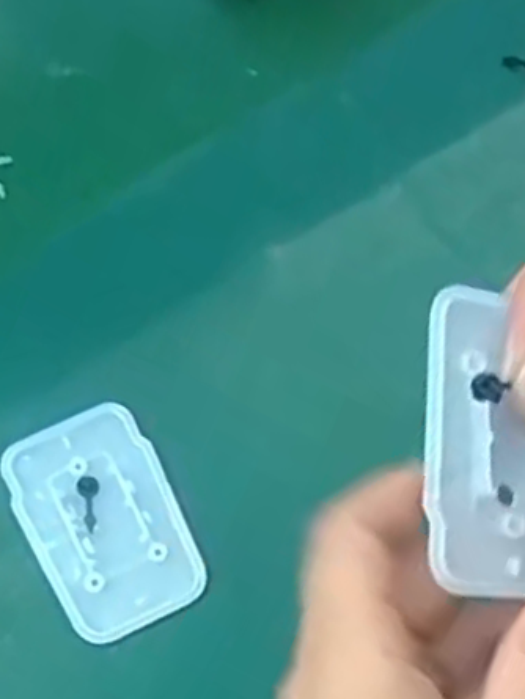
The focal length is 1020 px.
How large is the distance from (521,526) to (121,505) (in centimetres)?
13.5

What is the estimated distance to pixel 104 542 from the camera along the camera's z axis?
30.8cm

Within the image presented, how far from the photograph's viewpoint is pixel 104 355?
1.163 ft

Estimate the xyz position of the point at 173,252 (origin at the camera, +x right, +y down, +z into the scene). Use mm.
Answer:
(-31, -33, 365)

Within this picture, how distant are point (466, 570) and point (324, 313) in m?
0.157

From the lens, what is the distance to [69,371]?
0.353 metres

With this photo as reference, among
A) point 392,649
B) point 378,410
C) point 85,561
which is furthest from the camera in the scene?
point 378,410

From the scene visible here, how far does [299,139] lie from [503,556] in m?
0.198

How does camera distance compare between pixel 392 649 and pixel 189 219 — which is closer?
pixel 392 649

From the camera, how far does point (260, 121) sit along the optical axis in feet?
1.244

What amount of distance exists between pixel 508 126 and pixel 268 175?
8.8 centimetres

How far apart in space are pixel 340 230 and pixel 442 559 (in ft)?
0.564

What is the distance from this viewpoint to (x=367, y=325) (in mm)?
359

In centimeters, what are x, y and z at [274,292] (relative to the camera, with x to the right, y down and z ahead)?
(0.4, -1.9, 36.1)

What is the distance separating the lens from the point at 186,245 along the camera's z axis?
1.200 ft

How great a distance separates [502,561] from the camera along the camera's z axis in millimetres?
222

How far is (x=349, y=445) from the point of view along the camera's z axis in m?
0.349

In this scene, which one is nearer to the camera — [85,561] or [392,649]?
[392,649]

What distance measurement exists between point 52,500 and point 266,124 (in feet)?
0.511

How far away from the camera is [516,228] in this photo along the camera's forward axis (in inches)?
14.16

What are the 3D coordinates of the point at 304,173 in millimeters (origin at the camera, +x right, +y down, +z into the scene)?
(15, -60, 369)

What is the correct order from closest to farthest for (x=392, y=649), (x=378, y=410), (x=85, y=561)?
(x=392, y=649), (x=85, y=561), (x=378, y=410)
